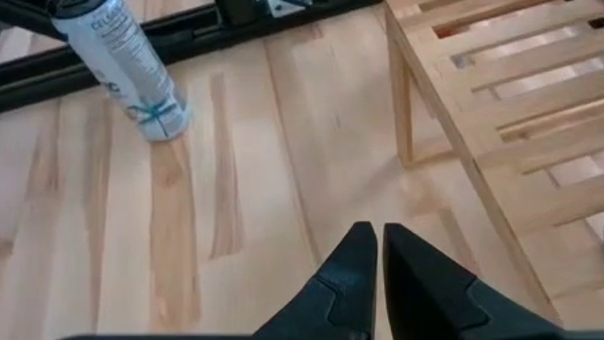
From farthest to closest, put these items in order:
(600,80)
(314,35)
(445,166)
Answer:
(314,35), (445,166), (600,80)

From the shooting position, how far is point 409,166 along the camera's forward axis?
1.283 ft

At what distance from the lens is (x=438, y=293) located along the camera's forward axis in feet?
0.22

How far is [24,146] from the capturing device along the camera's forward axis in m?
0.52

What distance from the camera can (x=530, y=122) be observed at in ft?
0.65

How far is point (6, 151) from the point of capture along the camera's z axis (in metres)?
0.52

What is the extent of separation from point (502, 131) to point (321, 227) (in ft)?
0.68

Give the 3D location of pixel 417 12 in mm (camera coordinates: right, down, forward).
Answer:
(69, -94, 256)

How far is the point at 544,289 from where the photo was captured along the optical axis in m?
0.15

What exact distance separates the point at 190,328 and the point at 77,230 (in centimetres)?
16.4

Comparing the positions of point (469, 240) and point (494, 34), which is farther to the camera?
point (469, 240)

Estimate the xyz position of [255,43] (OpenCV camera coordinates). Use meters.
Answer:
(-0.055, -0.155, 0.545)

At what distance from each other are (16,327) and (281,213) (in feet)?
0.78

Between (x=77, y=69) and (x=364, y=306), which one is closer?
(x=364, y=306)

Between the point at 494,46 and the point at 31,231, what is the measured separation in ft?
1.45

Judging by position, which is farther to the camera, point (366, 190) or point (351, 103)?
point (351, 103)

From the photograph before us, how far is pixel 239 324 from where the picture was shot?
0.34 metres

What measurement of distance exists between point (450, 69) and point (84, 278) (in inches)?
13.95

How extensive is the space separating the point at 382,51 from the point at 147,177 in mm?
284

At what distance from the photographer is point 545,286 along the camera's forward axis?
0.499 feet

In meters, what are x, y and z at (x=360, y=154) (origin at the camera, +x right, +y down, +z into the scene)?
(0.057, -0.015, 0.413)

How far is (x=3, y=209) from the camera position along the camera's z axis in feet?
1.55

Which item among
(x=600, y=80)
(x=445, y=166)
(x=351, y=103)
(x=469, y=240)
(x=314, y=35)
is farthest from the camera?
(x=314, y=35)
